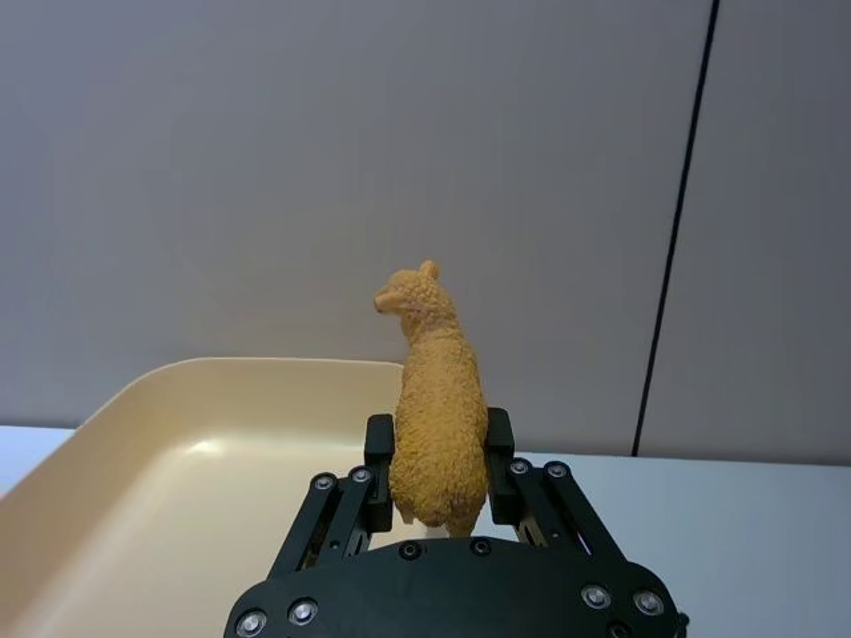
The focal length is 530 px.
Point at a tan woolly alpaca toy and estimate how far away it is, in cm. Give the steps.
Pixel: (438, 400)
Opposite edges: (397, 402), (484, 395)
Size in the image = √((484 - 397)² + (402 - 395)²) = 87 px
Real size ≈ 2.8 cm
Distance = focal length · real size / size in the image = 530 · 2.8 / 87 = 17.1 cm
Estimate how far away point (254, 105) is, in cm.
32.6
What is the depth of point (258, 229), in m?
0.369
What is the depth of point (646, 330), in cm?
37.1
